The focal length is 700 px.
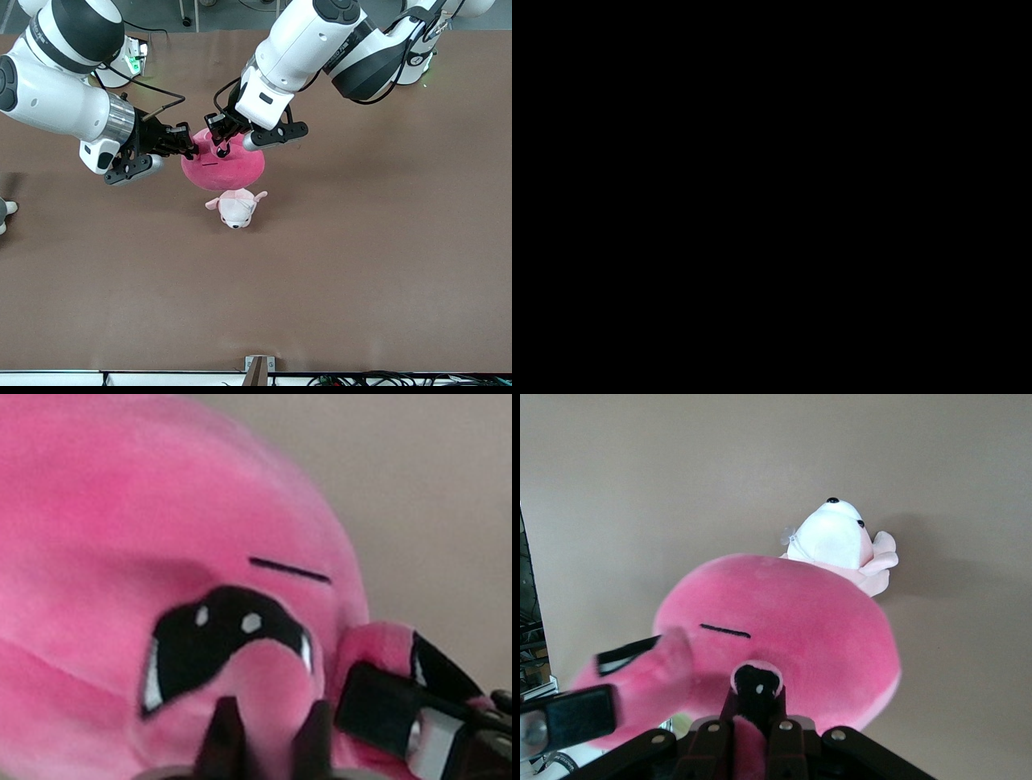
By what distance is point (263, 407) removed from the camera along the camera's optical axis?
0.573m

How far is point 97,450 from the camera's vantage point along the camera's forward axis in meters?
0.205

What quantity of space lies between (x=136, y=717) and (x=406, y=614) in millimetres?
583

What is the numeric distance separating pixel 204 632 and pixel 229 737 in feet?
0.111

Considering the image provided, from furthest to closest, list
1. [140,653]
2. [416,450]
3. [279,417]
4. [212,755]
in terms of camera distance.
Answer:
[416,450] → [279,417] → [140,653] → [212,755]

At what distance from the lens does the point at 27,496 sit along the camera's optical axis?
0.199 meters

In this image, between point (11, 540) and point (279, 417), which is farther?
point (279, 417)

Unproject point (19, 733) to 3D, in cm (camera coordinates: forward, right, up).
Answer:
(19.3, -6.1, -3.7)

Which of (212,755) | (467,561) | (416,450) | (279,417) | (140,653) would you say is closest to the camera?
(212,755)

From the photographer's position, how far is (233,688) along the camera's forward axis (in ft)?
0.518

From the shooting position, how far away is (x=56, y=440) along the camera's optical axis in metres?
0.206

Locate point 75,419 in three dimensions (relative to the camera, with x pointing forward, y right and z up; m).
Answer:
(0.209, -0.054, 0.050)

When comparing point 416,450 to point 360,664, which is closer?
point 360,664

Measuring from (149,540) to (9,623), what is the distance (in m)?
0.042

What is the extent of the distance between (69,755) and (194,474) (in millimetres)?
82

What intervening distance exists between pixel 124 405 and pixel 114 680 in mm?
84

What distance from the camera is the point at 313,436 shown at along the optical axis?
60.4cm

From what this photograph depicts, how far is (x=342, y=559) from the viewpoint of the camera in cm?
21.1

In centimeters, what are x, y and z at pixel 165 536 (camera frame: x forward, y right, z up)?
(19.9, -2.5, 1.5)

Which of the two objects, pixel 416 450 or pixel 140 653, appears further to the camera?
pixel 416 450

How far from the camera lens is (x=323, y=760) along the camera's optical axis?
0.137 metres

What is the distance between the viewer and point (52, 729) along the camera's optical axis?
7.55 inches

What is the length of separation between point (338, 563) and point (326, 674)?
32 millimetres
